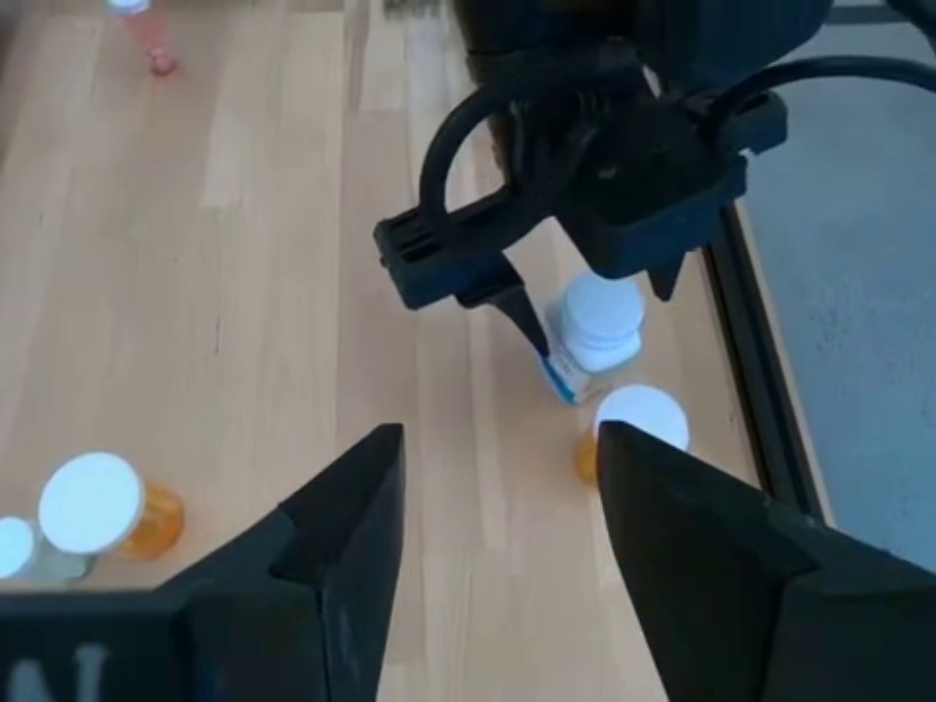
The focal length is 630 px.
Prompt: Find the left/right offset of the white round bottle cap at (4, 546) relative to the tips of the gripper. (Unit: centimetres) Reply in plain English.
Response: It's 20.9 centimeters left.

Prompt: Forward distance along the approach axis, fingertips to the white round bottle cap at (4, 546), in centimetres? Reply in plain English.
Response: Close to 13.5 centimeters.

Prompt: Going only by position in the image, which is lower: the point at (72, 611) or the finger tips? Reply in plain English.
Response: The point at (72, 611) is lower in the image.

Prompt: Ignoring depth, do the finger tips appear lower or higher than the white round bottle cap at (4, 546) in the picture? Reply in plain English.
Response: In the picture, the finger tips appear higher than the white round bottle cap at (4, 546).

